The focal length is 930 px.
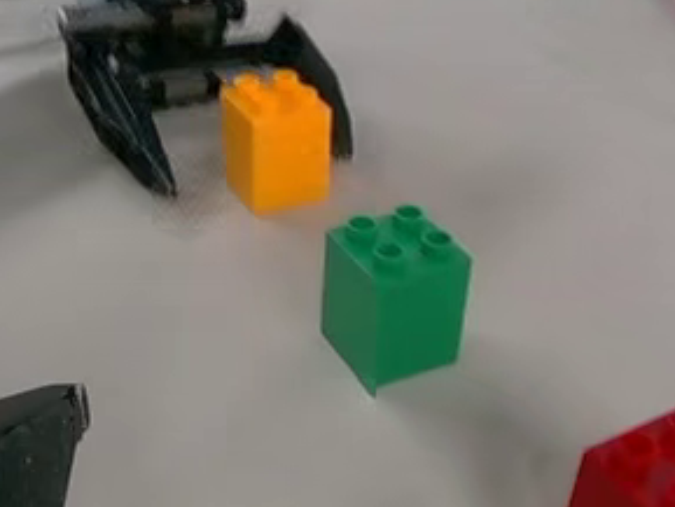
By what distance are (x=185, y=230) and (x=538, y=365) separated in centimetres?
13.5

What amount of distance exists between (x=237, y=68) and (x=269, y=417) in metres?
0.200

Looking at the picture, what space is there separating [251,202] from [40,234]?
0.075 m

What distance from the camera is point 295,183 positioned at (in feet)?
1.140

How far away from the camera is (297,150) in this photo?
0.341 m

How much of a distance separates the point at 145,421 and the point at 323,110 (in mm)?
138

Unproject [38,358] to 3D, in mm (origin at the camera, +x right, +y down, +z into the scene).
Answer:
(-88, 31, 273)

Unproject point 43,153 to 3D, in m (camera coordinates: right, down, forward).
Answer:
(-0.117, -0.040, 0.376)

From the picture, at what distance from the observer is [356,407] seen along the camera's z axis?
260mm

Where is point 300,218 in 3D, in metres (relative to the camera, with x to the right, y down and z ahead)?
(-0.014, -0.013, 0.344)

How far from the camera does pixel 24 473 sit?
0.083 meters

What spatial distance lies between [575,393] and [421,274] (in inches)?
2.37

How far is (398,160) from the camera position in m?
0.385

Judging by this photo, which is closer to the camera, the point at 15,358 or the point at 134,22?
the point at 15,358

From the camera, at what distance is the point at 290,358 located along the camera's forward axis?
0.277 metres

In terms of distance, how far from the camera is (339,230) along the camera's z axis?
27.0 centimetres

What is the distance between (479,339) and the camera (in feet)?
0.945

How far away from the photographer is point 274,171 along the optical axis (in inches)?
13.39

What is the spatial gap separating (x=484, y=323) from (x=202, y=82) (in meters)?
0.183
